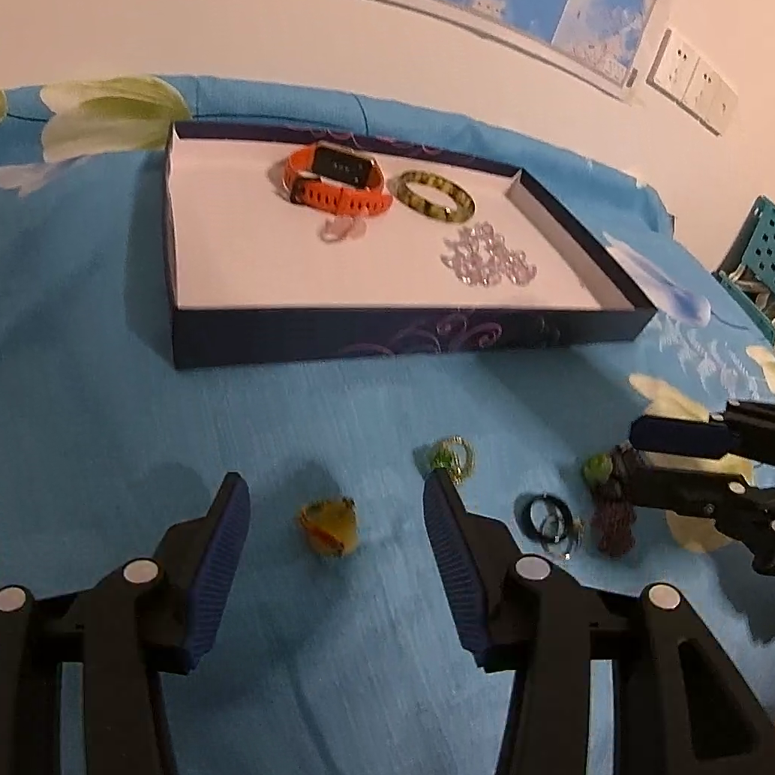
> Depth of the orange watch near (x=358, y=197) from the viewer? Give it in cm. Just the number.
26.4
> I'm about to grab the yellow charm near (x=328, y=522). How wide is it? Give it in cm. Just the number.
1.7
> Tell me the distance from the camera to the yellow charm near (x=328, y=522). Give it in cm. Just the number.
13.7
